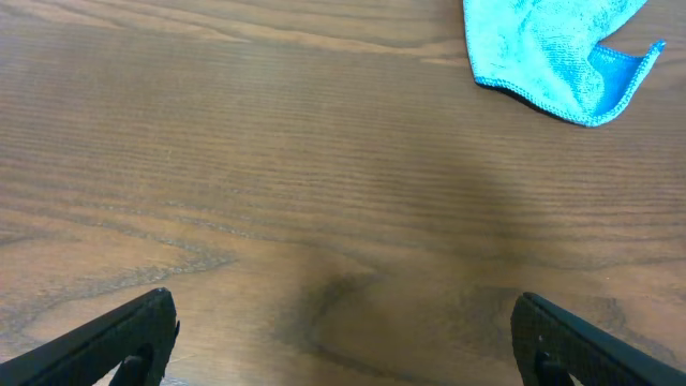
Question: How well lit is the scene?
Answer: It is lit well enough to see the wood grain clearly, with some soft shadows on the surface.

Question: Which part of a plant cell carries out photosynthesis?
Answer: The chloroplast

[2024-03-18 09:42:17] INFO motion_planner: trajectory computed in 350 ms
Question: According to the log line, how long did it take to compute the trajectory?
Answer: Computing the trajectory took 350 ms.

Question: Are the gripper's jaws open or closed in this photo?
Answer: The gripper is open, with its two dark fingers set well apart.

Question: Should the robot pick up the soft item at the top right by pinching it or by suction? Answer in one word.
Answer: Pinching

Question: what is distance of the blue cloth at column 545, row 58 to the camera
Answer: 27.4 cm

